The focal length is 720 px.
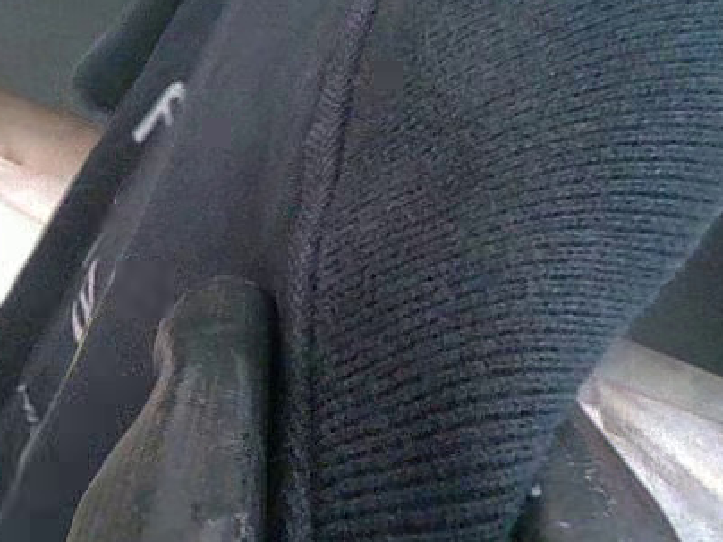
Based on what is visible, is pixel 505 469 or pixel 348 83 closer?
pixel 505 469

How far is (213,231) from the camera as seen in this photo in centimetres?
11.8

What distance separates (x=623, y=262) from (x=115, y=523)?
0.048 metres

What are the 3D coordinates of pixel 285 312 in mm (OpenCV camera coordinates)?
(-8, 4, 76)

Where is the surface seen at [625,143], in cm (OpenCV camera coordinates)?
(2.3, -1.1, 6.5)

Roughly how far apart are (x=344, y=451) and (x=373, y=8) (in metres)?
0.051

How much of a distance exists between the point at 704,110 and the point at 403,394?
3.6 cm

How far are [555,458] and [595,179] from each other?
0.079 feet

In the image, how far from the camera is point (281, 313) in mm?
76

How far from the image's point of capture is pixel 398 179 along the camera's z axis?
0.235 ft

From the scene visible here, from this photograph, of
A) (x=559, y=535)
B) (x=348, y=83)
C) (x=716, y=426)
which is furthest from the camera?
(x=716, y=426)

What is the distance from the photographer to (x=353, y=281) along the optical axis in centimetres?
7.0

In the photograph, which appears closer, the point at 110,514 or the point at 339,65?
the point at 110,514

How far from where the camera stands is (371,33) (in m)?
0.083

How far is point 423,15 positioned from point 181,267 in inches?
2.52

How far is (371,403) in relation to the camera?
64 millimetres

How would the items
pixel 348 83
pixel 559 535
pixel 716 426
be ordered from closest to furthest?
pixel 559 535 < pixel 348 83 < pixel 716 426

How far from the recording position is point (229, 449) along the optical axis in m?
0.060

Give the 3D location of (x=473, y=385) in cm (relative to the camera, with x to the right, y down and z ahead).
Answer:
(0.9, 1.0, 6.0)

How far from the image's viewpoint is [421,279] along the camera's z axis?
0.065 meters

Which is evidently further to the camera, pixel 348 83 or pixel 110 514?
pixel 348 83

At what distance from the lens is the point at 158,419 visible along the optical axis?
0.063 meters
